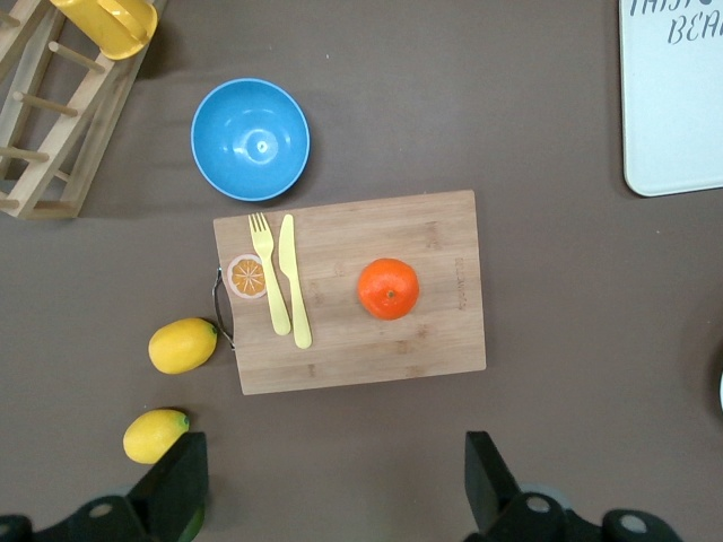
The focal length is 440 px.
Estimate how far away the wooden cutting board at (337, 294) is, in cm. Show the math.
True span ≈ 32.5 cm
Edge pixels: (231, 307), (480, 279)
Apparent span = sqrt((480 - 231)^2 + (307 - 279)^2) = 251 px
Depth = focal length * true span / apparent span = 440 * 32.5 / 251 = 57.0 cm
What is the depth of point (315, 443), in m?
0.61
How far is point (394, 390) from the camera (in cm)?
60.3
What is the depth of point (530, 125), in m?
0.55
